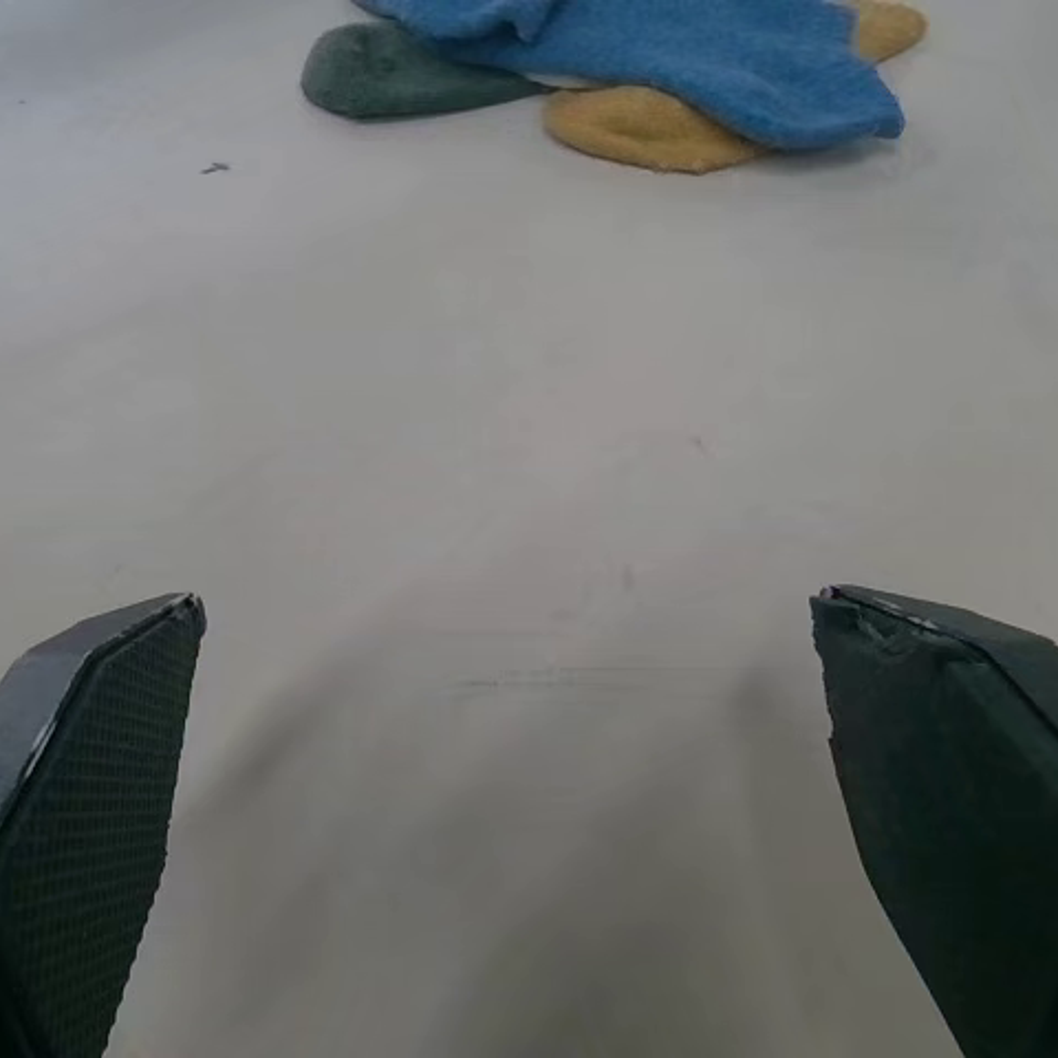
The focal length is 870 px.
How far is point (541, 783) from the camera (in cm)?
12.8
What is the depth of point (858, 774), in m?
0.087
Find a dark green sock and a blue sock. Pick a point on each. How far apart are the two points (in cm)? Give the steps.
Dark green sock: at (364, 71), depth ≈ 29.3 cm
Blue sock: at (772, 67), depth ≈ 26.6 cm
Gap across the image ≈ 12.8 cm
Depth gap = 29.3 − 26.6 = 2.7 cm
Distance = √(gap across the image² + depth gap²) = √(12.8² + 2.7²) = 13.1 cm
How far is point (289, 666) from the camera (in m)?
0.145
